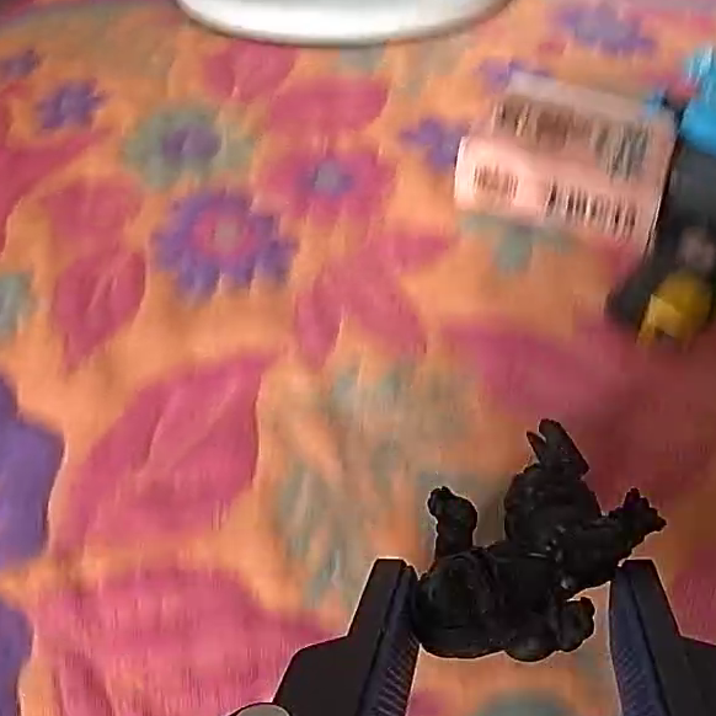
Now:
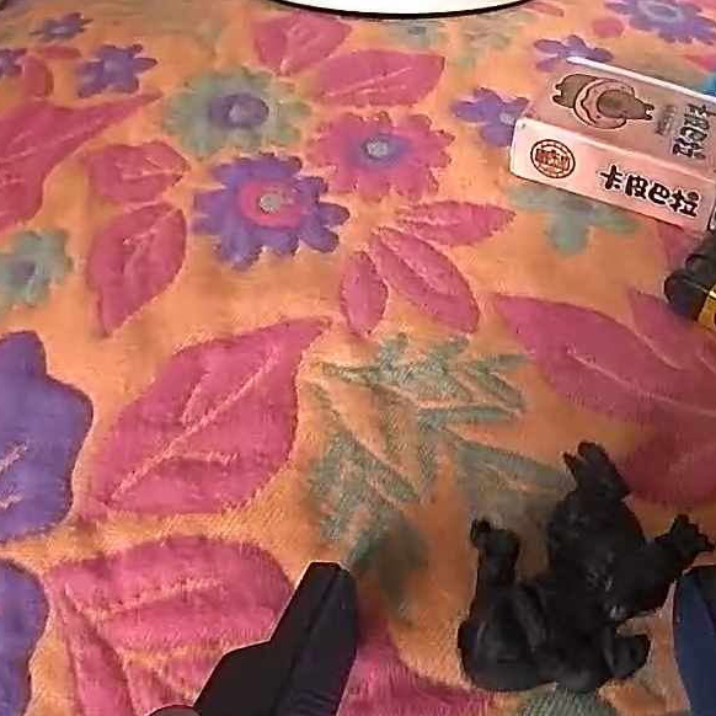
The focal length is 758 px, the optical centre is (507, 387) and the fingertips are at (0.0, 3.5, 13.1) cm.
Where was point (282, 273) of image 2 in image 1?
[239, 304]
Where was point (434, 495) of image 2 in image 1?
[391, 514]
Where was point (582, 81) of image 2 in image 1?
[522, 103]
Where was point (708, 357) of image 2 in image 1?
[650, 369]
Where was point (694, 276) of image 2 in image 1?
[635, 291]
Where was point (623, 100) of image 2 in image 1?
[562, 119]
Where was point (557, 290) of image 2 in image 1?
[503, 311]
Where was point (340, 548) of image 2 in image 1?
[303, 569]
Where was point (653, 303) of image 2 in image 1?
[596, 319]
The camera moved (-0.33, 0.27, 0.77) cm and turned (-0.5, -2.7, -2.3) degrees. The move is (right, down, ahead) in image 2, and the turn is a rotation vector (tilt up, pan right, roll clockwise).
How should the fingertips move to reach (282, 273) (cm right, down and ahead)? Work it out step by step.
Same point in image 1: (239, 304)
Lens distortion: small
Corrected for the turn = (239, 304) rotated by (0.5, 2.7, 2.3) degrees = (282, 289)
Shift in y = 289 - 273 = 16 px
Pixels from centre = 289 - 387 = -98 px
Depth = (focal length * move down - pixels from centre * move ahead) / shift = (758 * 0.27 - (-98) * 0.77) / 16 = (204.66 - (-75.46)) / 16 = 280.12 / 16 = 17.5 cm
Right of the camera ~ -5.4 cm
Down from the camera ~ -2.7 cm
Offset = (right, down, depth) - fingertips = (-5.4, -2.7, 17.5) - (0.0, 3.5, 13.1) = (-5.4, -6.2, 4.4) cm
Between the fingers? no
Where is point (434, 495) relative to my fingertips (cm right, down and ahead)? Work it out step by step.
Same point in image 1: (391, 514)
Lens distortion: too large to triangulate
Depth by eye ~ 13.8 cm
Right of the camera = (x - centre x) * depth / focal length = (434 - 507) * 13.8 / 758 = -1.3 cm
Down from the camera = (y - centre y) * depth / focal length = (495 - 387) * 13.8 / 758 = 2.0 cm
Offset = (right, down, depth) - fingertips = (-1.3, 2.0, 13.8) - (0.0, 3.5, 13.1) = (-1.3, -1.5, 0.7) cm
Between the fingers? maybe
